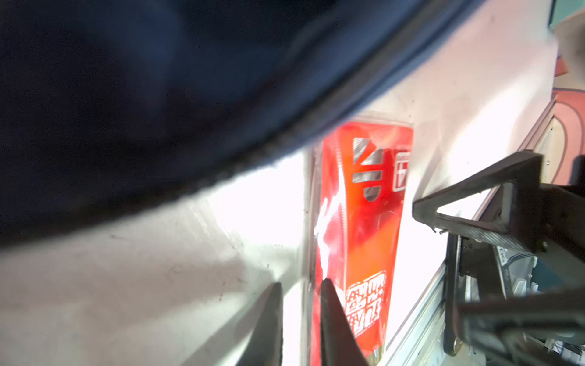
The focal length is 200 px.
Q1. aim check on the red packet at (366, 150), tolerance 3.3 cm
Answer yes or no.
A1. no

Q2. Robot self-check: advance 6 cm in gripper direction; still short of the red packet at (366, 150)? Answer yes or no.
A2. no

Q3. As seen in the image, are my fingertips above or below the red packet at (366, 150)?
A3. below

